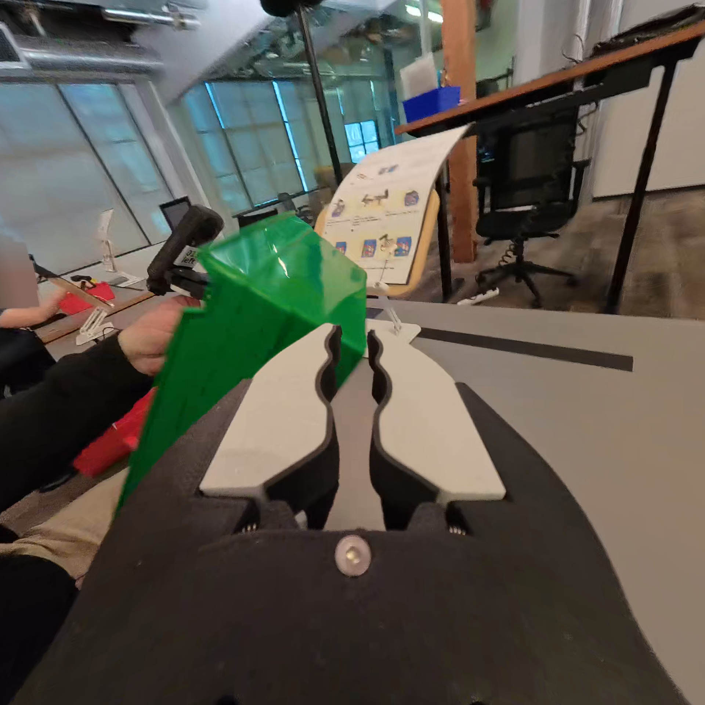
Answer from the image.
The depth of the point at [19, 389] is 1872 millimeters.
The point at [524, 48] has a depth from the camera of 2818 millimeters.
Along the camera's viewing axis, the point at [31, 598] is 344 millimeters out.
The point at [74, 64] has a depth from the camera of 3349 millimeters.
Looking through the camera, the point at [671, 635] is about 248 millimeters away.
